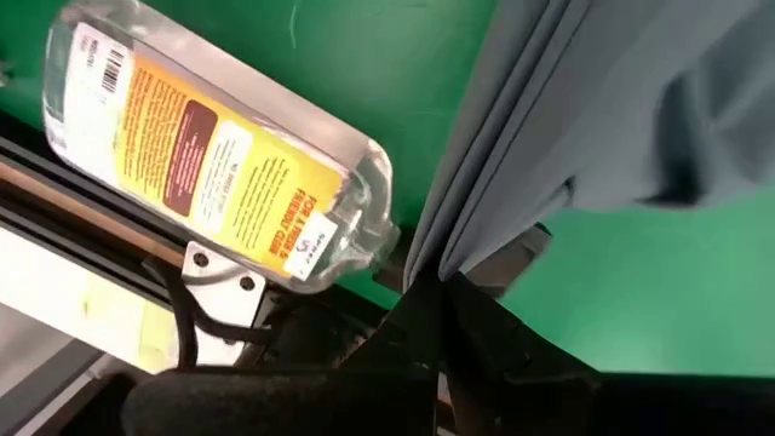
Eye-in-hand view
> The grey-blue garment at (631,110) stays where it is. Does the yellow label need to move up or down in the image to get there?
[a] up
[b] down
a
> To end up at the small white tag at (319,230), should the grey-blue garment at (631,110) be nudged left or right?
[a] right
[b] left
b
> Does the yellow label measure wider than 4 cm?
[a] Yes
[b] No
a
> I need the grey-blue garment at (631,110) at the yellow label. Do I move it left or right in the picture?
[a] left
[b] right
a
